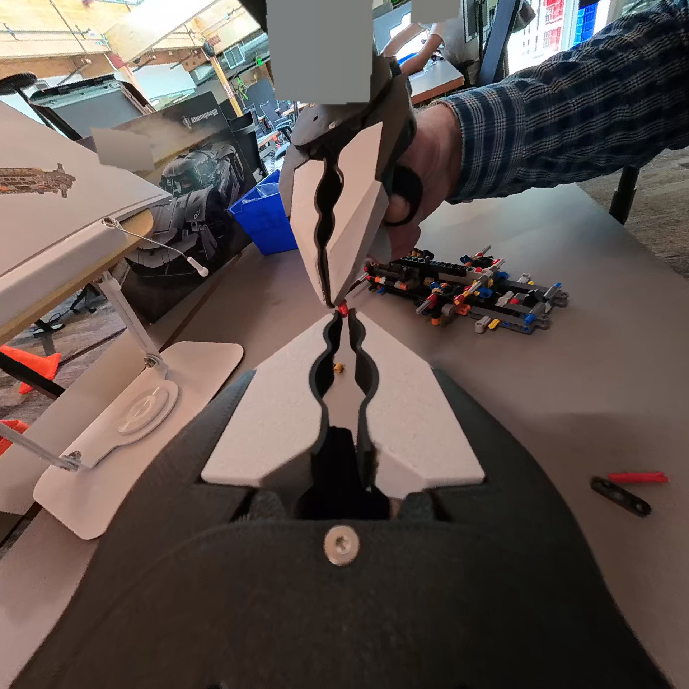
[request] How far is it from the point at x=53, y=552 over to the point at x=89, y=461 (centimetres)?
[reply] 8.4 cm
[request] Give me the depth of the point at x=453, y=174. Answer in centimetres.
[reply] 24.0 cm
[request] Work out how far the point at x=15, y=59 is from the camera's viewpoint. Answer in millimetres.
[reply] 3910 mm
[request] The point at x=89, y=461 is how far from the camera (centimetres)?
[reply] 30.8 cm
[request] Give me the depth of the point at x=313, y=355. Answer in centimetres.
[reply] 10.2 cm
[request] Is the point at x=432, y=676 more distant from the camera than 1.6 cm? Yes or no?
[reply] Yes
